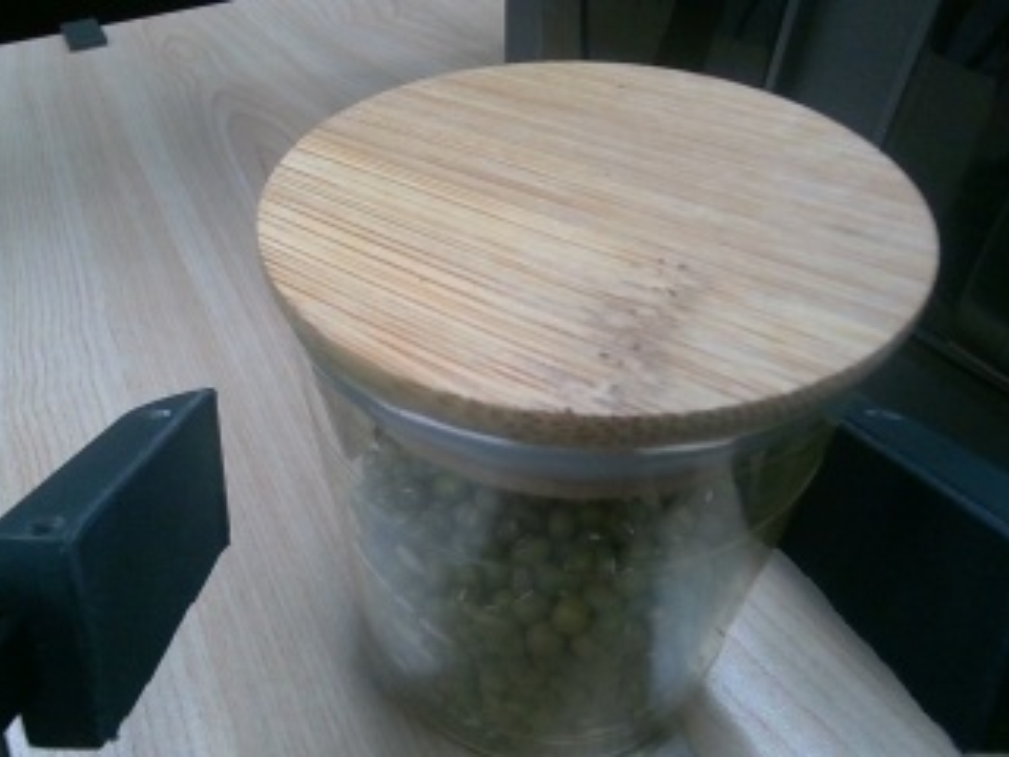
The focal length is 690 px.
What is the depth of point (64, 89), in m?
0.405
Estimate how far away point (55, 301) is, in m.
0.261
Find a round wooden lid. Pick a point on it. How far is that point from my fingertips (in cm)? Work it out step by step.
Where the fingertips would meet: at (497, 418), depth ≈ 11.2 cm
Round wooden lid: at (600, 257), depth ≈ 9.1 cm
Forward = object depth - fingertip depth = 9.1 - 11.2 = -2.1 cm
Right of the fingertips ≈ 1.2 cm
Down from the fingertips ≈ -2.3 cm
Total distance = √(forward² + right² + down²) = √((-2.1)² + 1.2² + (-2.3)²) = 3.3 cm
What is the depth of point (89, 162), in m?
0.337
